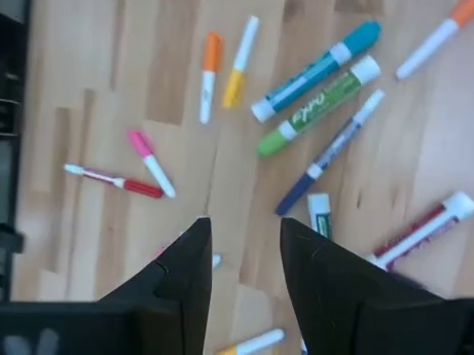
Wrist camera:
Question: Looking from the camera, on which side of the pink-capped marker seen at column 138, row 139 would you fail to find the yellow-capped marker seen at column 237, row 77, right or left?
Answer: Left.

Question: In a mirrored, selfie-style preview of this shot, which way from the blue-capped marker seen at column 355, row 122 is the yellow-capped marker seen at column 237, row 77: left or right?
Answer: Right.

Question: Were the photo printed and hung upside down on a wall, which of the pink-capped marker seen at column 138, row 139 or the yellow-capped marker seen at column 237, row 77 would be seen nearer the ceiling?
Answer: The pink-capped marker.

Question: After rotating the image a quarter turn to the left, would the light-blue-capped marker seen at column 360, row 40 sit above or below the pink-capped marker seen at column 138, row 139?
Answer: Above.

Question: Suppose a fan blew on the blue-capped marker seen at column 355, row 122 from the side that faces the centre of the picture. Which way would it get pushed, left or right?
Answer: Right.

